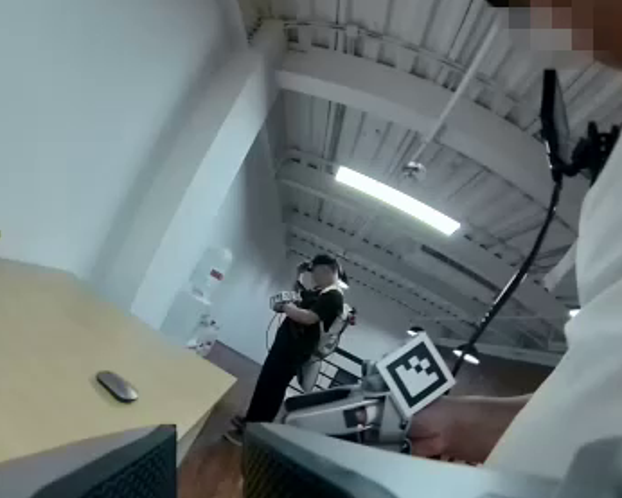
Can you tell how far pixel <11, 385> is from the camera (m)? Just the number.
0.22
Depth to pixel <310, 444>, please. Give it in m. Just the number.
0.08
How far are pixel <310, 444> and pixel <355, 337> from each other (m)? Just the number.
4.96
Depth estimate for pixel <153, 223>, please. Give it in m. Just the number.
1.38
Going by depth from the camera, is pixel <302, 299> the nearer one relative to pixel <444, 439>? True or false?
False
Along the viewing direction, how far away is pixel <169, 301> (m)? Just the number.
1.67
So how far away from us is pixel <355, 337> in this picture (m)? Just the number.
4.75
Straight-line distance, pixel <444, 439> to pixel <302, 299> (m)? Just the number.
1.85
